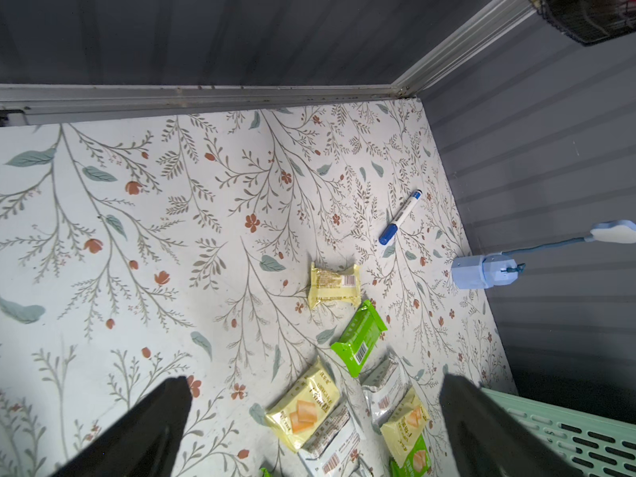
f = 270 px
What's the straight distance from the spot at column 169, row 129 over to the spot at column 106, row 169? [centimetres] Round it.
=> 7 centimetres
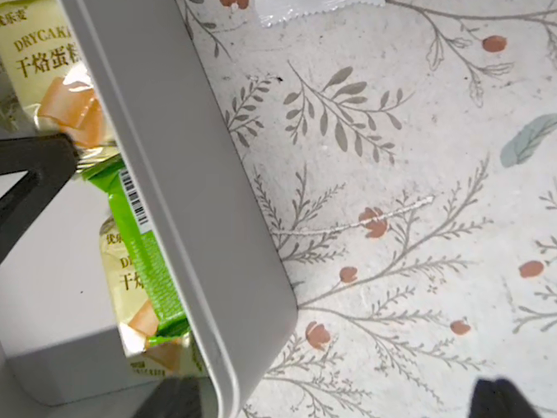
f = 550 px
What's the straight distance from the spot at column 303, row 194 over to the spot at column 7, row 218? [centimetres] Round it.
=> 11 centimetres
